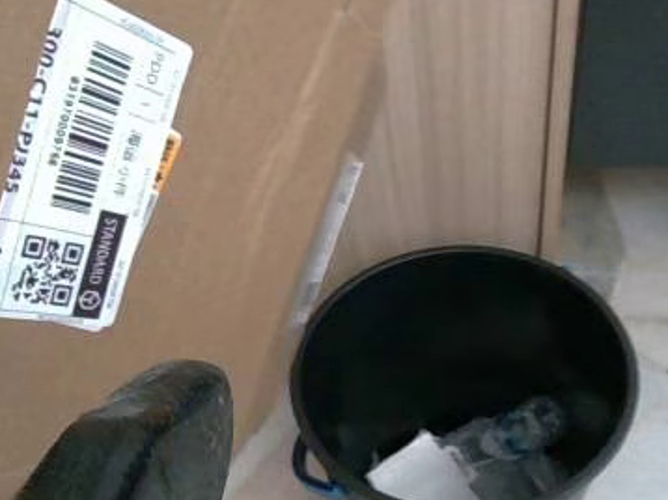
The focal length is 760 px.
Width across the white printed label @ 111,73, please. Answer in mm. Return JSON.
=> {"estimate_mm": 43}
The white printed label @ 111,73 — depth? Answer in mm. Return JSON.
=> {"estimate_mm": 219}
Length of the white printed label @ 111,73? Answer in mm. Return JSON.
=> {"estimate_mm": 94}
